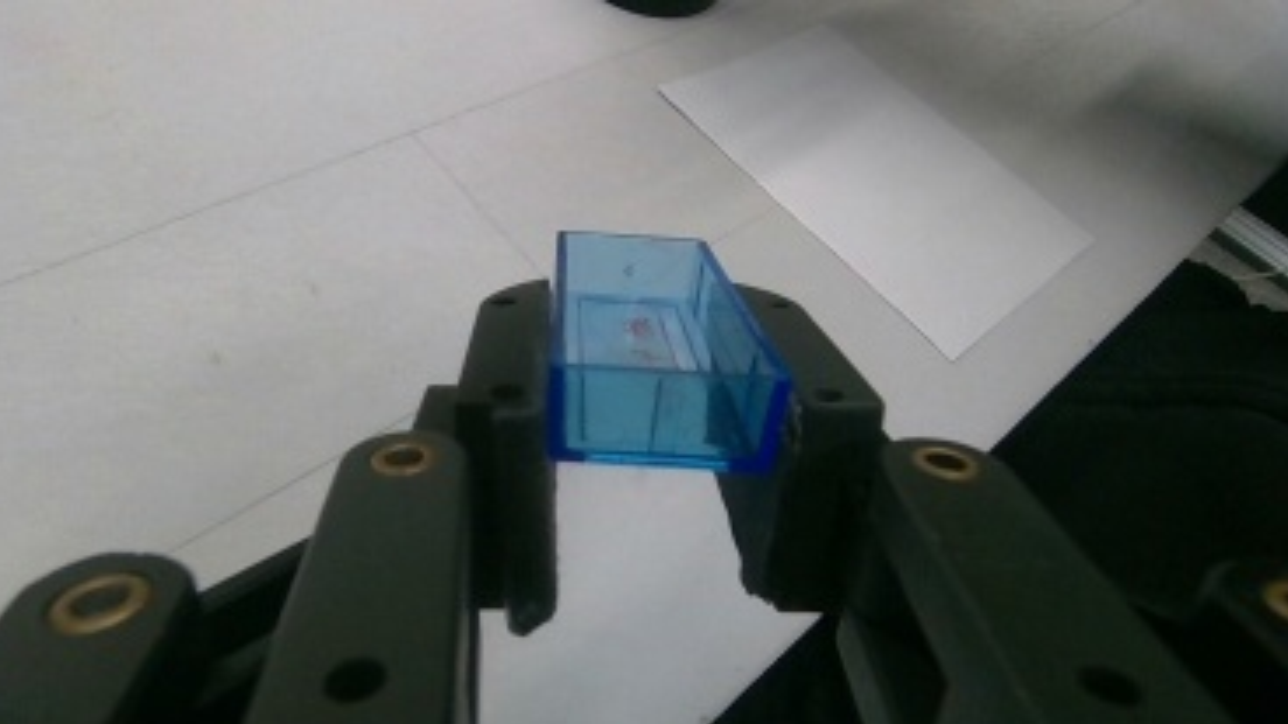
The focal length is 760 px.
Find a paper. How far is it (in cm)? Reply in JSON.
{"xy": [897, 190], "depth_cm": 29.0}
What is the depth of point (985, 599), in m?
0.061
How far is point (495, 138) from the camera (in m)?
0.263
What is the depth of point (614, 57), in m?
0.298
